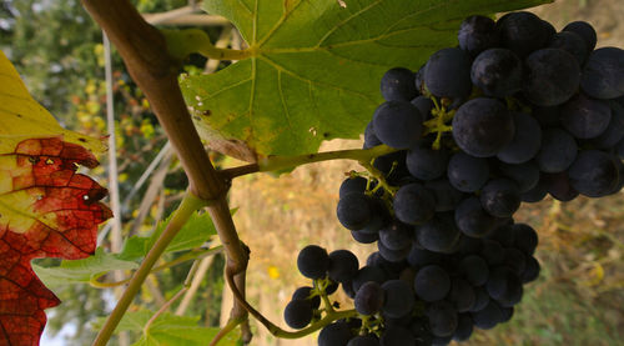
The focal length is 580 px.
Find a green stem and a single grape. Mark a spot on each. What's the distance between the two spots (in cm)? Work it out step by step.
Green stem: at (307, 159), depth ≈ 15.3 cm
Single grape: at (482, 126), depth ≈ 13.1 cm
Difference across the image ≈ 4.0 cm
Depth difference = 15.3 - 13.1 = 2.2 cm
Distance = sqrt(difference across the image^2 + depth difference^2) = sqrt(4.0^2 + 2.2^2) = 4.6 cm
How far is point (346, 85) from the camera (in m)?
0.185
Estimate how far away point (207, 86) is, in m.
0.186
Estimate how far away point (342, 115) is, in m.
0.195
